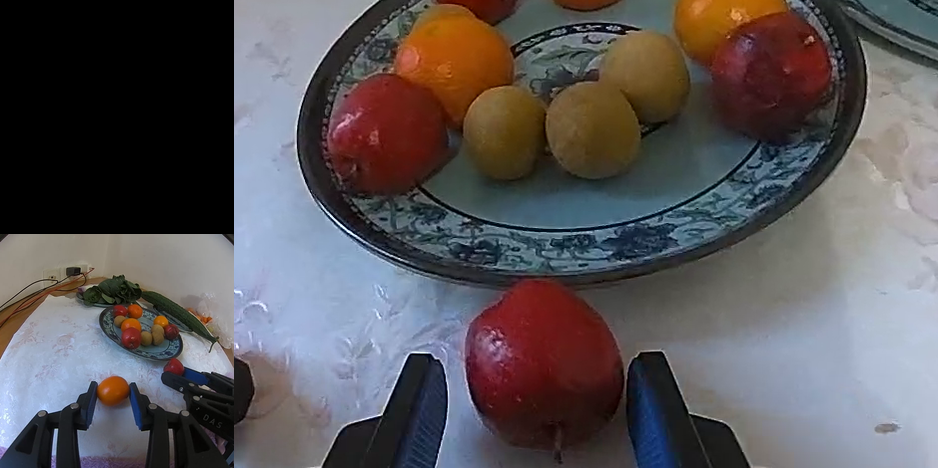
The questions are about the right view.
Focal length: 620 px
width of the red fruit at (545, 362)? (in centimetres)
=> 3 centimeters
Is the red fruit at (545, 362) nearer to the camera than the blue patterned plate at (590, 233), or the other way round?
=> the red fruit
